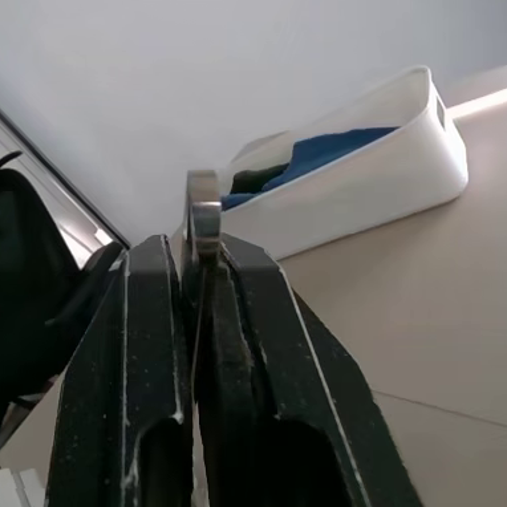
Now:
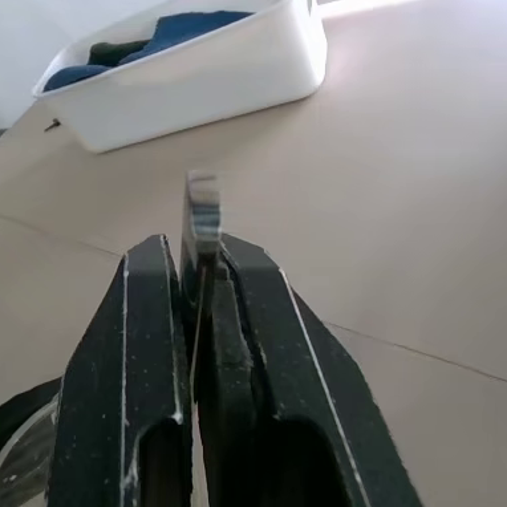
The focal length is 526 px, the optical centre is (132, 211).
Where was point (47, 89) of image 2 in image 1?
hidden
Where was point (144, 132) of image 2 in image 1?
[293, 247]
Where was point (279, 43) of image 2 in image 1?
[417, 155]
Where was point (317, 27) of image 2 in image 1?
[453, 133]
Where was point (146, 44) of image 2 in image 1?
[286, 168]
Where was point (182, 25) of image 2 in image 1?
[318, 147]
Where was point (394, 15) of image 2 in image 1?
out of view
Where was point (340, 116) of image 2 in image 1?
[494, 215]
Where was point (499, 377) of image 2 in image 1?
out of view
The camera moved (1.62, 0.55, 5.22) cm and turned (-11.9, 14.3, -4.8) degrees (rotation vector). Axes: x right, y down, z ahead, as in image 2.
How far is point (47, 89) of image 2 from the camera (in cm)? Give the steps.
Same point in image 1: hidden, so can't triangulate
Depth ≈ 48.8 cm
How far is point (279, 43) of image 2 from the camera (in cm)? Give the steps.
Same point in image 1: (417, 155)
Lens distortion: small
With the camera's turn undone = (417, 155) rotated by (11.9, -14.3, 4.8) degrees = (279, 69)
Disparity in y = 69 - 43 = 26 px
Pixels from centre = 69 - 211 = -142 px
Depth = (focal length × move down - pixels from centre × move ahead) / disparity = (526 × 0.55 - (-142) × 5.22) / 26 = (289.3 - (-741.24)) / 26 = 1030.54 / 26 = 39.6 cm
